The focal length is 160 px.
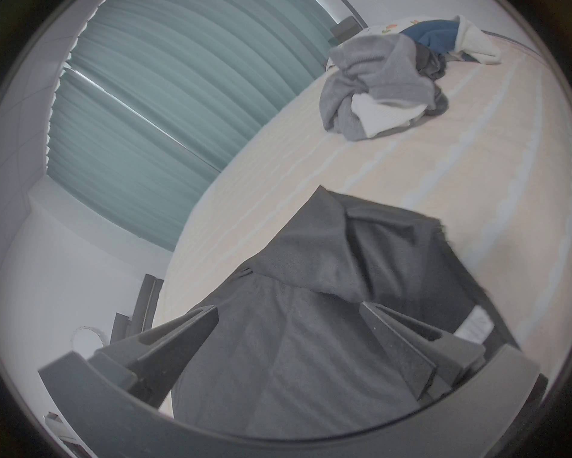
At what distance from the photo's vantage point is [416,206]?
123 mm

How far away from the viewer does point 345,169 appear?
0.214 metres

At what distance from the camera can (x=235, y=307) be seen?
22.4 cm

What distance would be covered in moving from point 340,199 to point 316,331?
0.492 feet

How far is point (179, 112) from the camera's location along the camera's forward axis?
949 mm

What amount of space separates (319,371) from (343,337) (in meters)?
0.040

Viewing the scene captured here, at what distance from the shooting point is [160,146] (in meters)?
1.107

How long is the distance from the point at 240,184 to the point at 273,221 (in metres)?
0.350

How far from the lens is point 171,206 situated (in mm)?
1596

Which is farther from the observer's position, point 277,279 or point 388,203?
point 277,279

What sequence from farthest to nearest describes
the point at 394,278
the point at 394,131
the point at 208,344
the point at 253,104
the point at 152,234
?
the point at 152,234 > the point at 253,104 > the point at 208,344 > the point at 394,131 > the point at 394,278

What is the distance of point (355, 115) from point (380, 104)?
0.158 ft

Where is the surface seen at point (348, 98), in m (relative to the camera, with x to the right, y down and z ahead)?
(0.112, -0.232, 0.217)

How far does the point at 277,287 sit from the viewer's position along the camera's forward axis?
0.187m

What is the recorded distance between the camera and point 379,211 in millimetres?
143

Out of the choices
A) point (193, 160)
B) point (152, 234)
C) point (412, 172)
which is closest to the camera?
point (412, 172)

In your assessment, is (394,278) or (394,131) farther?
(394,131)

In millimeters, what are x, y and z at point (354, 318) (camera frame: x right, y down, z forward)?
(59, 76, 116)

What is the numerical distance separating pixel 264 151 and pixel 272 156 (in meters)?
0.141

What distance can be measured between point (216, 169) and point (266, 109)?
2.410 ft

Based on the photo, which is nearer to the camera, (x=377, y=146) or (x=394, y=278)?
(x=394, y=278)

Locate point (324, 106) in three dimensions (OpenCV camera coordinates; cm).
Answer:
(7.9, -24.8, 26.2)

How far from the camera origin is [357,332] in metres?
0.109
